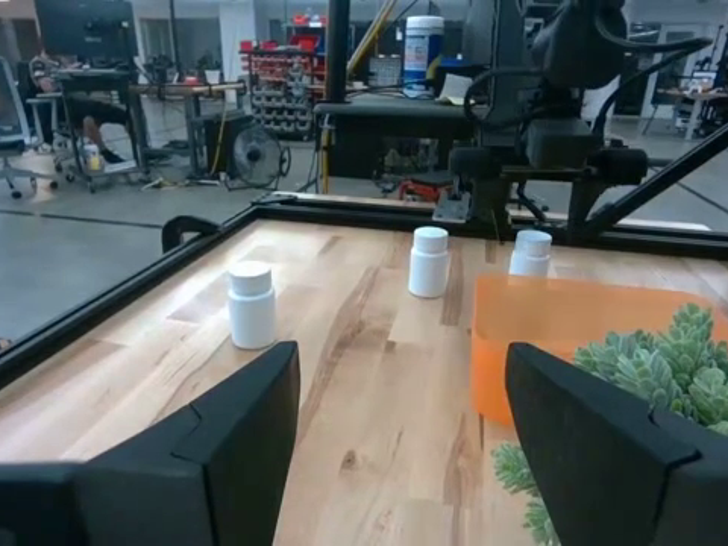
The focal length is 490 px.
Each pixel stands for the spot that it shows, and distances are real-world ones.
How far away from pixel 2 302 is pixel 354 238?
2.028 metres

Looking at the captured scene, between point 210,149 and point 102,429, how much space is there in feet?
11.517

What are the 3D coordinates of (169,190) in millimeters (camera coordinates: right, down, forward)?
(-1364, -577, 3419)

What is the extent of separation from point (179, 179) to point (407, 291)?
11.374 feet

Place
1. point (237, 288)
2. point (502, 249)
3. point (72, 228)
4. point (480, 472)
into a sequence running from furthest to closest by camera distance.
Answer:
point (72, 228) → point (502, 249) → point (237, 288) → point (480, 472)

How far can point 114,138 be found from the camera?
372.9cm

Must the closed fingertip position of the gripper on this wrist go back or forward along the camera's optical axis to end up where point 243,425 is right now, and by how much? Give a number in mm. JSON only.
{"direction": "back", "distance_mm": 40}

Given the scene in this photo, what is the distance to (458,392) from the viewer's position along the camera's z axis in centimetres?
37.5

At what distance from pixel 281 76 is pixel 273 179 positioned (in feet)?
2.392

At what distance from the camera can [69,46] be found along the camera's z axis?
132.37 inches

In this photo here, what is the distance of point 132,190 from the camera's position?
134.08 inches

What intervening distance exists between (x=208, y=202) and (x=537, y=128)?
3.011 meters

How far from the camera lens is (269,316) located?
0.430m

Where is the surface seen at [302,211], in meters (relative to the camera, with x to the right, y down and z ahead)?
(-0.092, -0.092, 0.737)

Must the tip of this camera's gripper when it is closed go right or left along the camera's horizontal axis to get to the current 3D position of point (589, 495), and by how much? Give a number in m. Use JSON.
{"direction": "right", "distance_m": 0.025}

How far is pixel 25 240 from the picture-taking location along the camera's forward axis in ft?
8.592

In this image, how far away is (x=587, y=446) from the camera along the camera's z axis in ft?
0.245

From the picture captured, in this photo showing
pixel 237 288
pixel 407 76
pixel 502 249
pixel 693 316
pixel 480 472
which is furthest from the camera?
pixel 407 76

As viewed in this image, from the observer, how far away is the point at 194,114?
344.6cm

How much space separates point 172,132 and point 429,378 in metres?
3.937

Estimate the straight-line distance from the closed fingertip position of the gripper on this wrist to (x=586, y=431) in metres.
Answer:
0.043

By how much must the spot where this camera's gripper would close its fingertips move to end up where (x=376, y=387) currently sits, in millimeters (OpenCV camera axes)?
(0, 67, 263)

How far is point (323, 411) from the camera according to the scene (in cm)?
34.4

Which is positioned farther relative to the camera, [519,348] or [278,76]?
[278,76]

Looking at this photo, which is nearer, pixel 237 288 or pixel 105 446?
pixel 105 446

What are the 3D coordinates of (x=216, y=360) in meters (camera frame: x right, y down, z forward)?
(-0.121, 0.071, 0.399)
